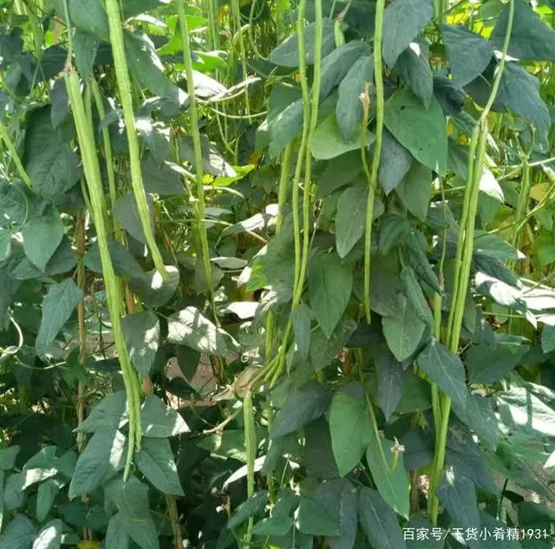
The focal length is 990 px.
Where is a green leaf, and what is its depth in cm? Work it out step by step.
Pixel: (349, 427)
Opposite edges: (348, 473), (350, 383)
Size in the image = sqrt((350 - 348)^2 + (473 - 383)^2) = 90 px
Actual size ≈ 12.2 cm
Depth = focal length * actual size / size in the image = 990 * 12.2 / 90 = 134.2 cm
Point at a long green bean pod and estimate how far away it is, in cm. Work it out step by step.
Pixel: (106, 254)
Opposite edges: (68, 67), (127, 476)
Size in the image = sqrt((127 - 68)^2 + (476 - 67)^2) = 413 px
Actual size ≈ 54.1 cm
Depth = focal length * actual size / size in the image = 990 * 54.1 / 413 = 129.7 cm
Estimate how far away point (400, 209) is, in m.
1.310
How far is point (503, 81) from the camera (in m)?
1.237
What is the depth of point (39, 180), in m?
1.380
